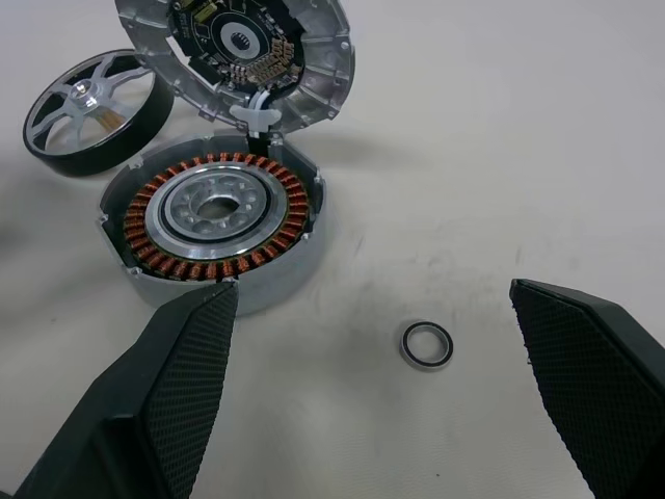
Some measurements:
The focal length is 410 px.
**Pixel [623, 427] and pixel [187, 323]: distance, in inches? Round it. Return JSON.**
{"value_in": 3}

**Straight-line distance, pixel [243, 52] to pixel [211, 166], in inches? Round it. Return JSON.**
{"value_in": 2}

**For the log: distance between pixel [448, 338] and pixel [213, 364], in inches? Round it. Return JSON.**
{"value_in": 4}

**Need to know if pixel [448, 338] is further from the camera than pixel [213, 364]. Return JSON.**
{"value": true}

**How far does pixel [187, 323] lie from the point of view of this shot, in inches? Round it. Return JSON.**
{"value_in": 3}

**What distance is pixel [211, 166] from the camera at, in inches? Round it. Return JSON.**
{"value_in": 7}

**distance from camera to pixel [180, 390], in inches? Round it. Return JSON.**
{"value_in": 3}

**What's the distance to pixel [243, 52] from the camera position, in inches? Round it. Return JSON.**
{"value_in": 6}

